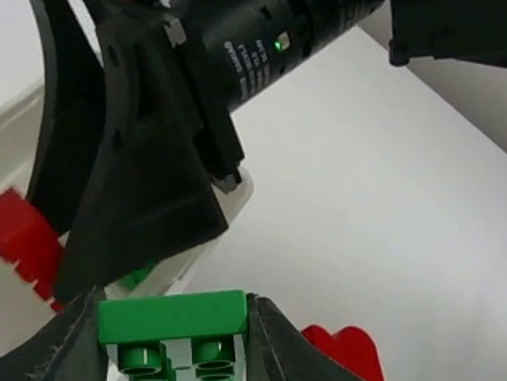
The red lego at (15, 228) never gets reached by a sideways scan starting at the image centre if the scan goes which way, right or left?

Right

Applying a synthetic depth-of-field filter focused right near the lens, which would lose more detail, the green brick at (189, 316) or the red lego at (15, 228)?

The red lego

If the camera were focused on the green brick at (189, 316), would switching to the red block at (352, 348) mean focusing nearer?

No

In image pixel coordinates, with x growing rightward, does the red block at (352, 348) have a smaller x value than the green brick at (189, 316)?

No

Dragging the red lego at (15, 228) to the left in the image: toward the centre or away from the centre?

Away from the centre

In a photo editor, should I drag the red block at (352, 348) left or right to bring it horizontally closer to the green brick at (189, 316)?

Left

